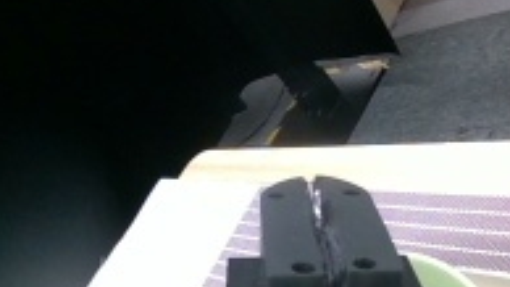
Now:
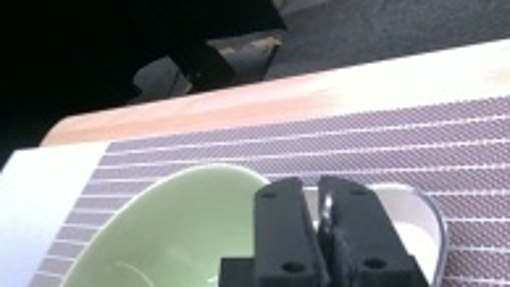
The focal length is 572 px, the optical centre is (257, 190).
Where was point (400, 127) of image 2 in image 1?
out of view
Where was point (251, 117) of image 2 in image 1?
[401, 179]
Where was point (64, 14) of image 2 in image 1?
[183, 32]
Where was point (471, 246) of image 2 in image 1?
out of view
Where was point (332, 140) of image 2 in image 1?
[494, 221]
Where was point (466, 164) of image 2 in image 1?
out of view
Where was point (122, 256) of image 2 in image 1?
out of view
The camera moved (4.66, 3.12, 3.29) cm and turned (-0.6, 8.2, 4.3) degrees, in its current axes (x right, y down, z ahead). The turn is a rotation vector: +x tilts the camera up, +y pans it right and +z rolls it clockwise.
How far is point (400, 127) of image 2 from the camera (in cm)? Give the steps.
Same point in image 1: out of view, so can't triangulate
Depth ≈ 27.4 cm
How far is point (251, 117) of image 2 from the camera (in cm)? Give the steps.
Same point in image 1: (401, 179)
Lens distortion: small
With the camera's turn undone = (401, 179) rotated by (0.6, -8.2, -4.3) degrees = (315, 166)
Shift in x = 315 − 251 = 64 px
Pixels from centre = 315 − 257 = 58 px
Depth = (focal length × move right − pixels from centre × move ahead) / shift = (572 × 4.66 − 58 × 3.29) / 64 = (2665.52 − 190.82) / 64 = 2474.7 / 64 = 38.7 cm
